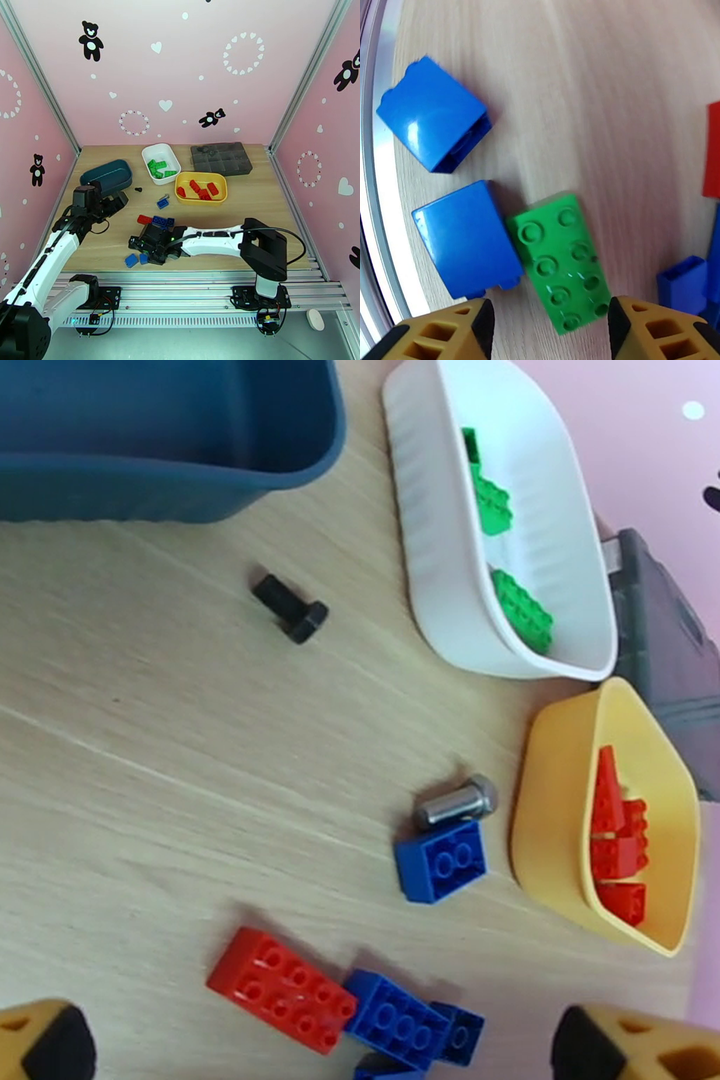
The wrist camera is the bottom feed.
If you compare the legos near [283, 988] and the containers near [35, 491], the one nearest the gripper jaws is the legos.
